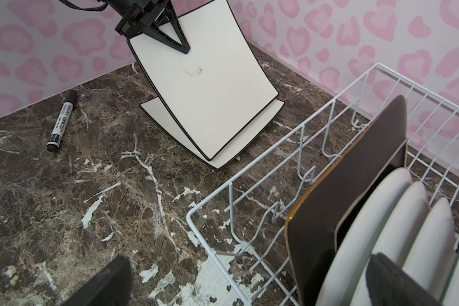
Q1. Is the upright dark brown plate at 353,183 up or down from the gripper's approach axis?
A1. down

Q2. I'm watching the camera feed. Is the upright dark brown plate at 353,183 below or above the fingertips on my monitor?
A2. above

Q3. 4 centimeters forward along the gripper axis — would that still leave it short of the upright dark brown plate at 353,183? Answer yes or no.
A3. yes

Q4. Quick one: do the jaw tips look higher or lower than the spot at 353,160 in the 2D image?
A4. lower

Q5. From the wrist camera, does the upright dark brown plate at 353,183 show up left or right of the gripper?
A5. right

